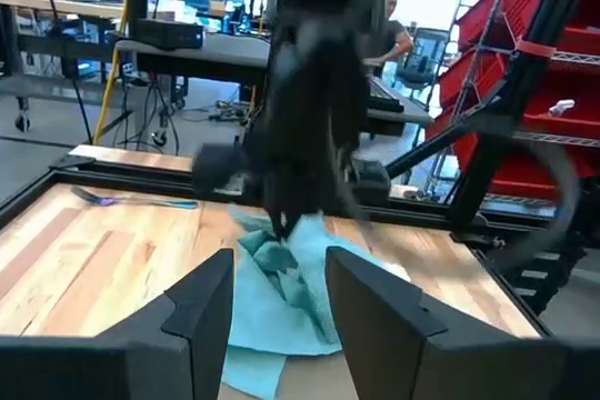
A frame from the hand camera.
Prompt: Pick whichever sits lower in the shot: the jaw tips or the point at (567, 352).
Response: In the shot, the point at (567, 352) appears lower than the jaw tips.

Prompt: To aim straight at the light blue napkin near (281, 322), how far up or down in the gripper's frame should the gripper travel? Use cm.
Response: Looks like 20.0 cm down.

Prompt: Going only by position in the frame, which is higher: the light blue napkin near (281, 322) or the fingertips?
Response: The fingertips are higher in the frame.

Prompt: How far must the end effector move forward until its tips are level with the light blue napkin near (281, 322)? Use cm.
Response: 22.8 cm.

